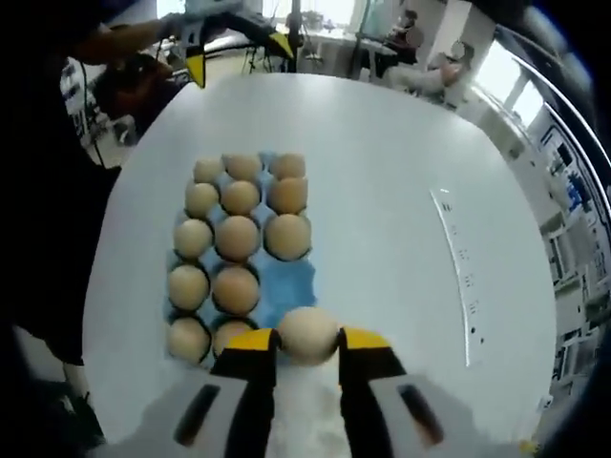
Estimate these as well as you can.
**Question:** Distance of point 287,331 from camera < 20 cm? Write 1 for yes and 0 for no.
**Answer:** 1

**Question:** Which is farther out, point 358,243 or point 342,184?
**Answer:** point 342,184

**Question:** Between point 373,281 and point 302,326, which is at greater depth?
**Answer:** point 373,281

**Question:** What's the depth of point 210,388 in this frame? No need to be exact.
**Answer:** ~5 cm

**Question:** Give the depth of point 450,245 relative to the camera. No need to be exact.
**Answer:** ~19 cm

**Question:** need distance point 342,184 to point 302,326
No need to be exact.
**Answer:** ~21 cm

